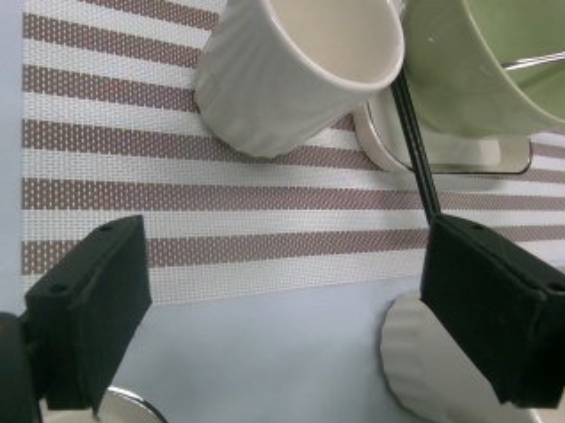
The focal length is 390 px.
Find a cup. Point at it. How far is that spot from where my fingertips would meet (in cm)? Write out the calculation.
Where the fingertips would meet: pixel (282, 238), depth ≈ 11.4 cm
Cup: pixel (290, 61), depth ≈ 11.7 cm
Ahead = object depth − fingertip depth = 11.7 − 11.4 = 0.3 cm
Right of the fingertips ≈ 0.3 cm
Down from the fingertips ≈ -5.4 cm
Total distance = √(ahead² + right² + down²) = √(0.3² + 0.3² + (-5.4)²) = 5.4 cm
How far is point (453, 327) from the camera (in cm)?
8.7
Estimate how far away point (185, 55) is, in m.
0.18
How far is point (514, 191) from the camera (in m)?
0.28
